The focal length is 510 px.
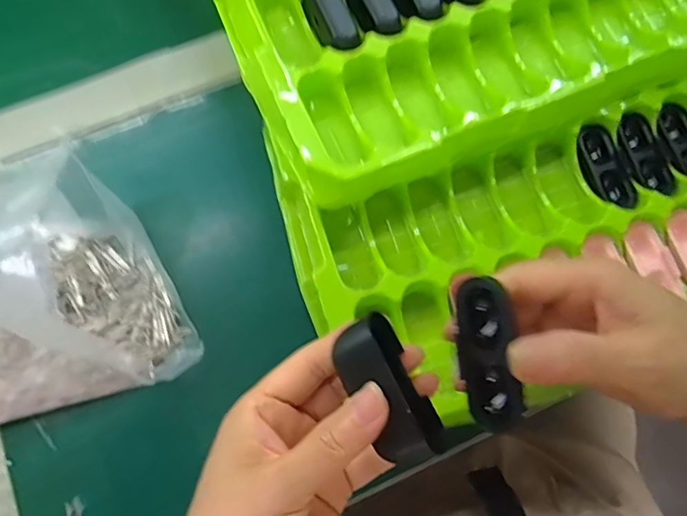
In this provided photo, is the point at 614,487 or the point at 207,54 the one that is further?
the point at 614,487

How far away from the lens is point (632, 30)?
36.9 centimetres

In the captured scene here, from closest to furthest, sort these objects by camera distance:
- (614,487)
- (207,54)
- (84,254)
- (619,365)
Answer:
(619,365), (84,254), (207,54), (614,487)

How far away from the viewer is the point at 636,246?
351 millimetres

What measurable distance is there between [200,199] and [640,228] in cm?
30.2

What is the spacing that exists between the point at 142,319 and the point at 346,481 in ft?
0.560

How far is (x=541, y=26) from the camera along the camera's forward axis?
360mm

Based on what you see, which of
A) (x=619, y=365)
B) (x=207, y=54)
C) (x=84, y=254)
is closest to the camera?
(x=619, y=365)

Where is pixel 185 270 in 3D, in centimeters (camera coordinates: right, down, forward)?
(-10.5, 0.8, 34.1)

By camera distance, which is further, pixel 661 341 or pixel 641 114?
pixel 641 114

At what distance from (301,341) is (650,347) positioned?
0.213 m

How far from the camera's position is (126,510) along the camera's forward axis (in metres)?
0.305

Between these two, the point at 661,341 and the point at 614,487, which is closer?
the point at 661,341

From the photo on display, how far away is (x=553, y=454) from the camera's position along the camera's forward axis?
0.480 m

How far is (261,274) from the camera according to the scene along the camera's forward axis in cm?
35.2

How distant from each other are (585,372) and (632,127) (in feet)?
0.785

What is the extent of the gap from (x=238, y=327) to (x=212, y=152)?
12.6 centimetres

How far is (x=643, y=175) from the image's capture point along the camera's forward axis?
35.8cm

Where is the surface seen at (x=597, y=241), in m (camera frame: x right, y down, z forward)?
(0.171, -0.011, 0.344)

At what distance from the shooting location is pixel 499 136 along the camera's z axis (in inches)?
13.21

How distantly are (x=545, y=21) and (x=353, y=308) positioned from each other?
242mm

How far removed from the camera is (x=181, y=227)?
13.83 inches

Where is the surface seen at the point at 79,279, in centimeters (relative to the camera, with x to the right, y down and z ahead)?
(-17.3, 1.4, 33.6)
